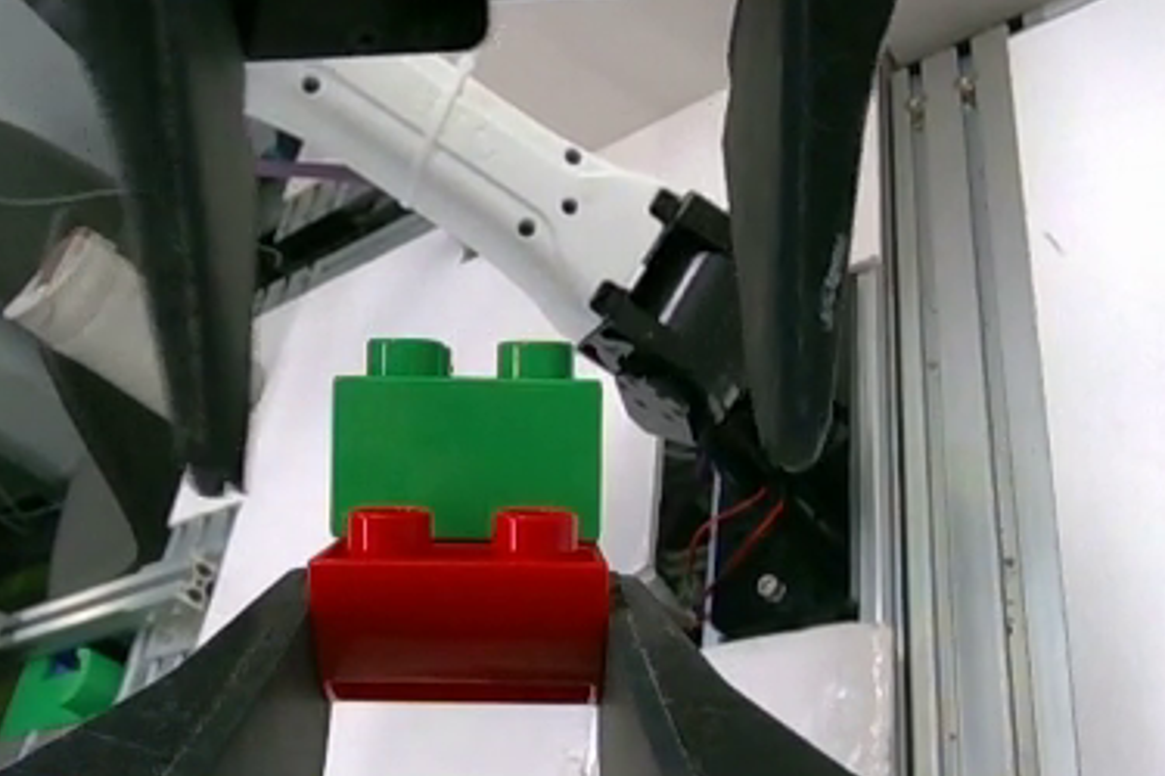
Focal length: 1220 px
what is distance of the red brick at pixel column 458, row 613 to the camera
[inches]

5.1 inches

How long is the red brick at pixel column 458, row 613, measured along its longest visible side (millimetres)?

31 millimetres

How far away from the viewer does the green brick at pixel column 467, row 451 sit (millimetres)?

140 millimetres

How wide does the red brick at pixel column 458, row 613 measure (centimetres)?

1.7 centimetres

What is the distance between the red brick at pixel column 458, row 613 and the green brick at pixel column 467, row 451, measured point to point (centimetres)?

2.0 centimetres

